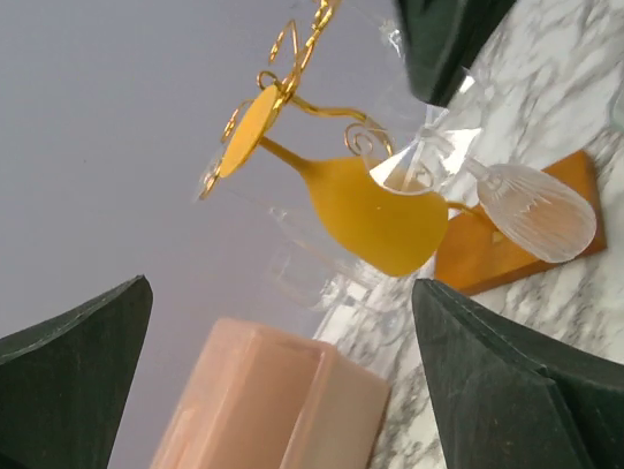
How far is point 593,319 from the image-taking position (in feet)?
1.325

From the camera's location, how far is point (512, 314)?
18.99 inches

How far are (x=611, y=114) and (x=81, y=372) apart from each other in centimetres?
56.9

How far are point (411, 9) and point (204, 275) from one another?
65.7 centimetres

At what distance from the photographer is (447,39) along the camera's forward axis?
182 mm

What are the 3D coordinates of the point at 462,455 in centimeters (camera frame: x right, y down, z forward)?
(3.5, 5.2, 10.6)

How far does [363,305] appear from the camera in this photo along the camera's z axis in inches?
29.65

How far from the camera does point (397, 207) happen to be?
0.339 m

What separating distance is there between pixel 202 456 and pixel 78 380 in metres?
0.444

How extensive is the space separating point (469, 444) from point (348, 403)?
1.557ft

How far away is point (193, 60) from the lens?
0.709 m

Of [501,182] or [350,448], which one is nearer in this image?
[501,182]

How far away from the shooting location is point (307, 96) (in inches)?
30.70

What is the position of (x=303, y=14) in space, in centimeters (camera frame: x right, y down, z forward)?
(-1.5, -36.7, 74.8)

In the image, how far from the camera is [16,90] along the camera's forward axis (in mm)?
642

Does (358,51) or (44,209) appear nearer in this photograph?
(44,209)

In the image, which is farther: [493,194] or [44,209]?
[44,209]

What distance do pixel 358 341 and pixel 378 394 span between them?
5.78 inches

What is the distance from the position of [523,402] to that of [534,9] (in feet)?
2.703

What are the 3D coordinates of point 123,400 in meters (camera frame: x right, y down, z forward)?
(-0.053, 0.047, 0.126)

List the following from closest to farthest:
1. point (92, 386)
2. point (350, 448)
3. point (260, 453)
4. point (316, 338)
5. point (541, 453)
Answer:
point (541, 453) < point (92, 386) < point (260, 453) < point (350, 448) < point (316, 338)

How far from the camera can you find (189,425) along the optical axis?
56.4 cm

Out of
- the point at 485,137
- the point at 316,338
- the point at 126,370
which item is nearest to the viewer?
the point at 126,370
